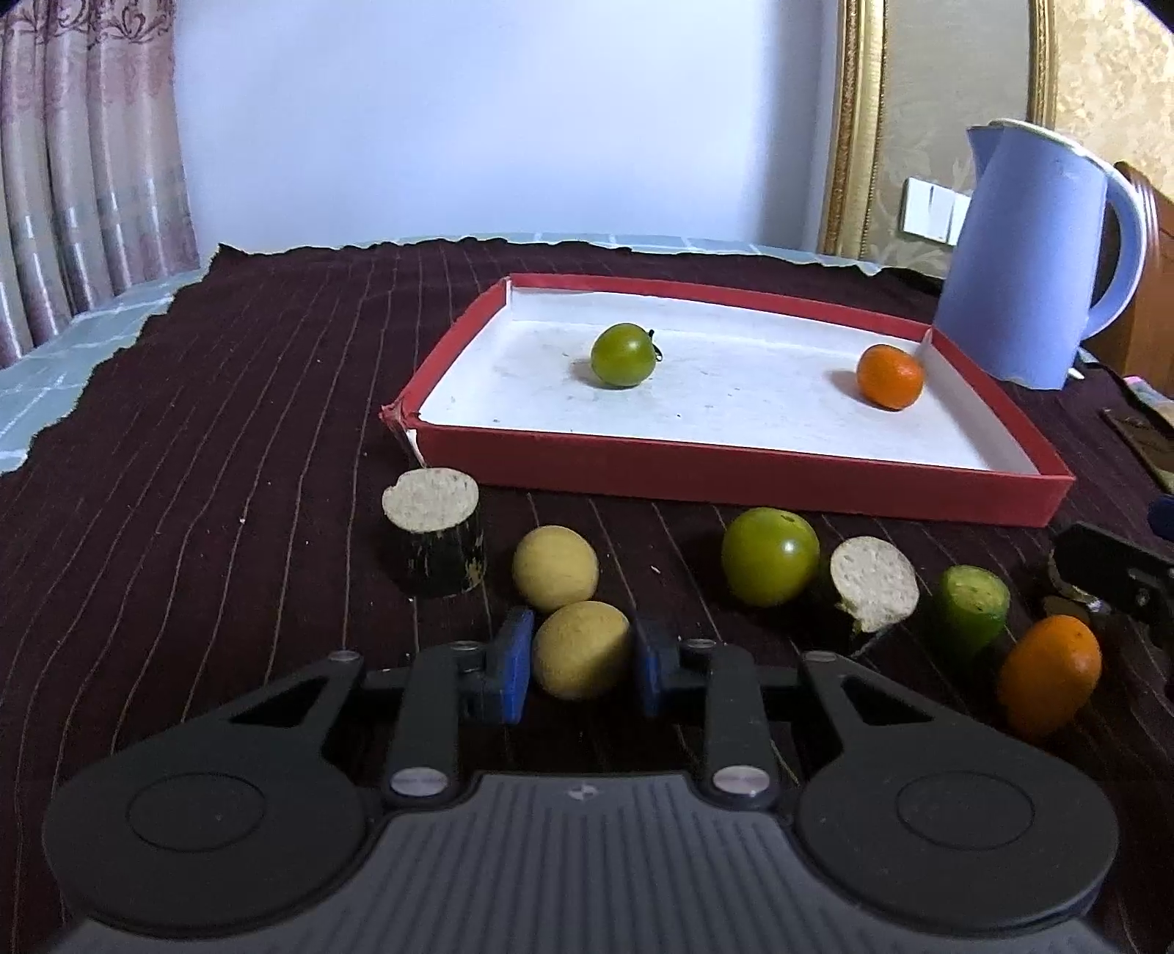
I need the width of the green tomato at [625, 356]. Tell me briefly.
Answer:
About 3.3 centimetres across.
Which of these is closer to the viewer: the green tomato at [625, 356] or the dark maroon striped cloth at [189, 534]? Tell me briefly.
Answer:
Looks like the dark maroon striped cloth.
